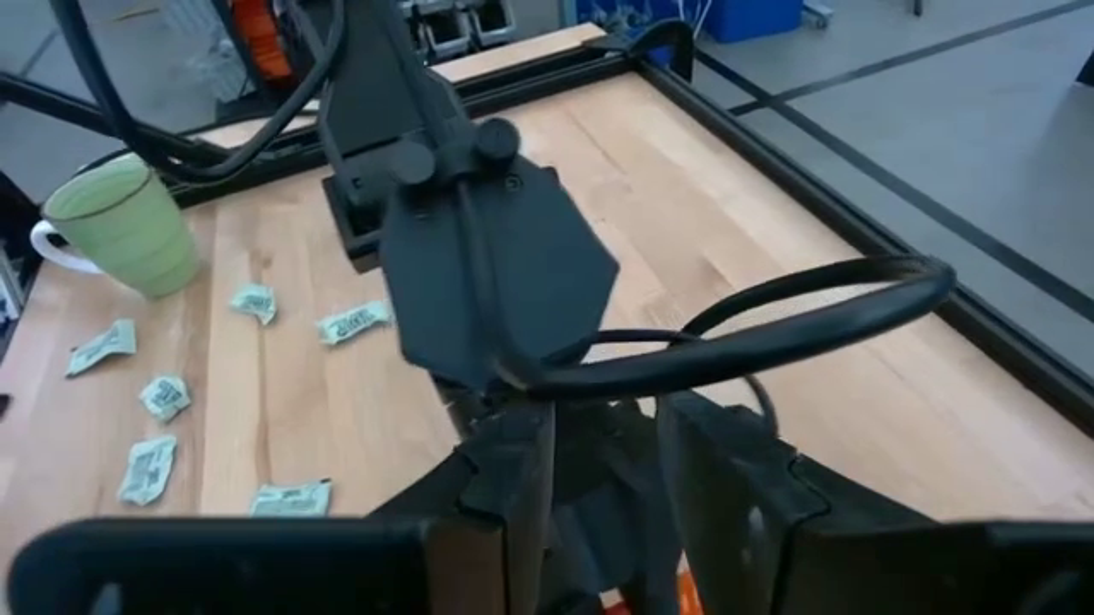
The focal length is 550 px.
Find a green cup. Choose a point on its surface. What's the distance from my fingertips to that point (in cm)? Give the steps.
Where the fingertips would meet: pixel (603, 403), depth ≈ 10.9 cm
Green cup: pixel (111, 212), depth ≈ 44.7 cm
Forward = object depth - fingertip depth = 44.7 - 10.9 = 33.8 cm
Right of the fingertips ≈ -36.8 cm
Down from the fingertips ≈ -9.8 cm
Straight-line distance = √(forward² + right² + down²) = √(33.8² + (-36.8)² + (-9.8)²) = 50.9 cm
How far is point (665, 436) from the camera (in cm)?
9.9
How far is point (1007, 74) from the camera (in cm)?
209.3
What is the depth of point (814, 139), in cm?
196.0
